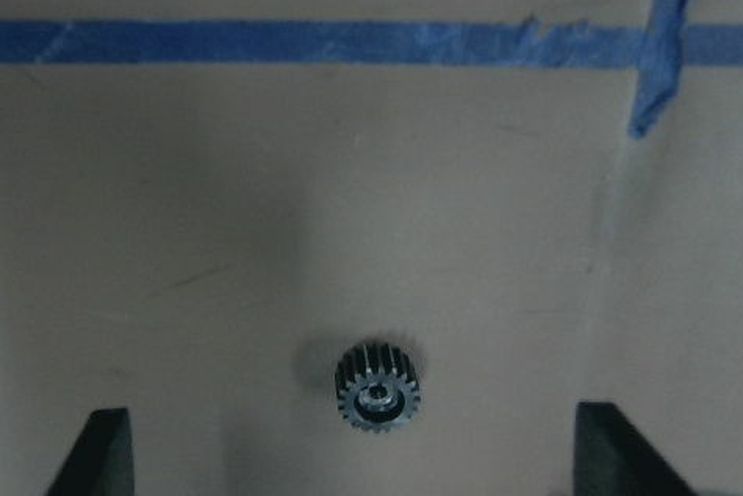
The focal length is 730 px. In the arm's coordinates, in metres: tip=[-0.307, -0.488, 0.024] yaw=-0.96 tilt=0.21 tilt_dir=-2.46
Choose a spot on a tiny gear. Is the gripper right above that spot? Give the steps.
Tiny gear: at (376, 376)
Where the gripper would land: (337, 334)
Offset right in the image ≈ 0.010 m
Offset up in the image ≈ -0.007 m
Image right, in the arm's axes = (cos(yaw), sin(yaw)) = (cos(-0.96), sin(-0.96)) = (0.574, -0.819)
Image up, in the arm's axes = (-sin(yaw), cos(yaw)) = (0.819, 0.574)
Move = offset right * image right + offset up * image up = 0.010 * (0.574, -0.819) + (-0.007) * (0.819, 0.574) = (0.000, -0.012) m
New position = tip + move = (-0.307, -0.488) + (0.000, -0.012) = (-0.307, -0.500) m
Length of the move = sqrt(0.000^2 + (-0.012)^2) = 0.012 m
Lined up (within 0.02 m)? 0.012 < 0.02, so yes
